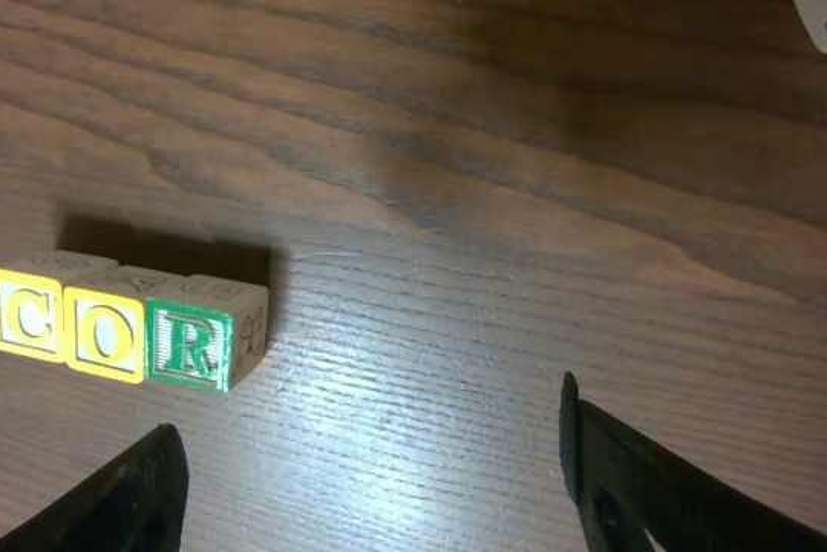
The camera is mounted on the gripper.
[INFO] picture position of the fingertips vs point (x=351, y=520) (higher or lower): higher
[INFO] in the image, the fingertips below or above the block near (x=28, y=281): below
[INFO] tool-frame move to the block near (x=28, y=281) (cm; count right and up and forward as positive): (-10.9, +0.1, +7.4)
